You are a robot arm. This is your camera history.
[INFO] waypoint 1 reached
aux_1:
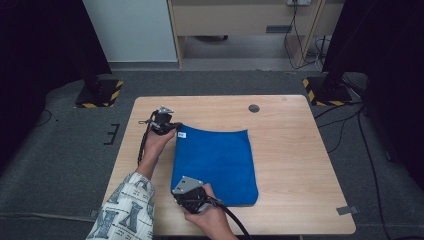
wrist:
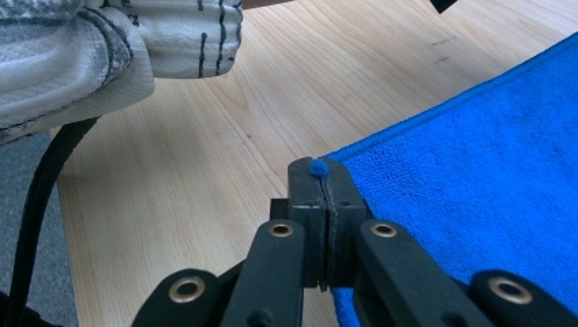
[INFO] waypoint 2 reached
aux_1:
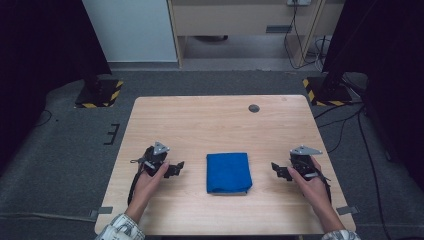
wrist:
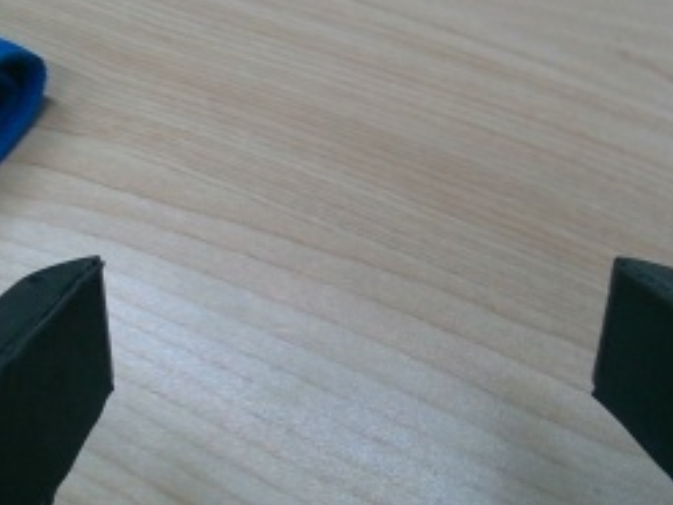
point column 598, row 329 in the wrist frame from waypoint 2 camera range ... 13.4 centimeters
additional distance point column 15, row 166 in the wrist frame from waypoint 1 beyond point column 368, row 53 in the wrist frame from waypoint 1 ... 69.8 centimeters
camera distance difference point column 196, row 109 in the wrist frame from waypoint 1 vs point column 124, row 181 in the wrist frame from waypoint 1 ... 3.7 centimeters
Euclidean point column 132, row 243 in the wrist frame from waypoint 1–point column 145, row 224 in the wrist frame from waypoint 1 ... 1.2 centimeters
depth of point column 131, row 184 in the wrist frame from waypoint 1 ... 18.0 centimeters
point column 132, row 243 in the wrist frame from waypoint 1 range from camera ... 15.8 centimeters
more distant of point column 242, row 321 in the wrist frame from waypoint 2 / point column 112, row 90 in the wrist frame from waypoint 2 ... point column 112, row 90 in the wrist frame from waypoint 2
